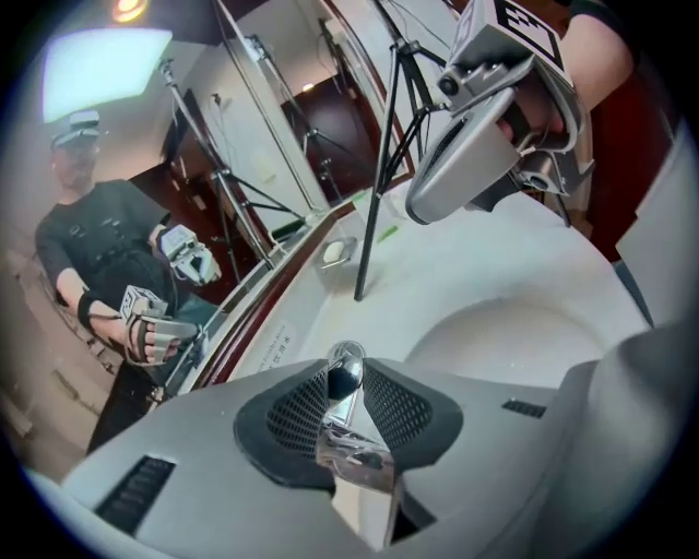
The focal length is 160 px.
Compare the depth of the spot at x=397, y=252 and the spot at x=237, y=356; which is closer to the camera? The spot at x=237, y=356
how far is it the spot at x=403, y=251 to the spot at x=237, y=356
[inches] Approximately 15.3in
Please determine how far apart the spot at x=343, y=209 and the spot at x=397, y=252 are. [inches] Approximately 7.8in
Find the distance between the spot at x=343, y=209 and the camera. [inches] Approximately 17.8in
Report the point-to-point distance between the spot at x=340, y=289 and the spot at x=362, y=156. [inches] Approximately 22.9in
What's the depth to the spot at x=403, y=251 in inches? Approximately 15.4in
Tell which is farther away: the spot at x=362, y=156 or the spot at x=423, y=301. The spot at x=362, y=156
